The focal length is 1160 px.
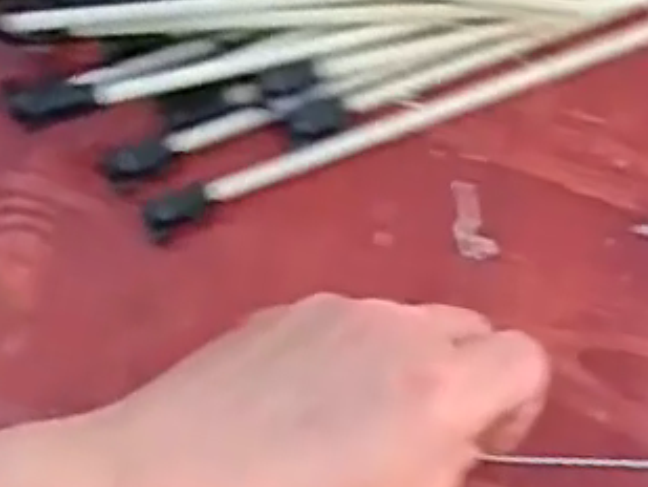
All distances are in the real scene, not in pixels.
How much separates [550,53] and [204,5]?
123 mm

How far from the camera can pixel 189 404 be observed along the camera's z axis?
0.289 meters

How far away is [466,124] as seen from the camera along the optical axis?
0.401 m

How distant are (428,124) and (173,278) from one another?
0.101 metres

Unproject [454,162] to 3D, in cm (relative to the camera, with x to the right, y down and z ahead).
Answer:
(4.5, -2.8, 39.5)

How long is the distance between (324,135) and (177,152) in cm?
4.9

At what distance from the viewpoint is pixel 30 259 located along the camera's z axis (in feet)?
1.280

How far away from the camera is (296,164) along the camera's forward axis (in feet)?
1.296

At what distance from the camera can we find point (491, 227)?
385 millimetres

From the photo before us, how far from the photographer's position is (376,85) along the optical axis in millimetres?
399

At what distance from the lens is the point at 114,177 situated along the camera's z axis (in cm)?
39.3

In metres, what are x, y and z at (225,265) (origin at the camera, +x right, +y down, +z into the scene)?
(-0.032, 0.007, 0.388)

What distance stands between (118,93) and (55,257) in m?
0.058

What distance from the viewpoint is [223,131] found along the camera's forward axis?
394mm

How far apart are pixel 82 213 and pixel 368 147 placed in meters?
0.098

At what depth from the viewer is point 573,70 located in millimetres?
405

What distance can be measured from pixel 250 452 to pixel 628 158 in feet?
0.605

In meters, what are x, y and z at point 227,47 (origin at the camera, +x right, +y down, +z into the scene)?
(-0.033, -0.068, 0.404)
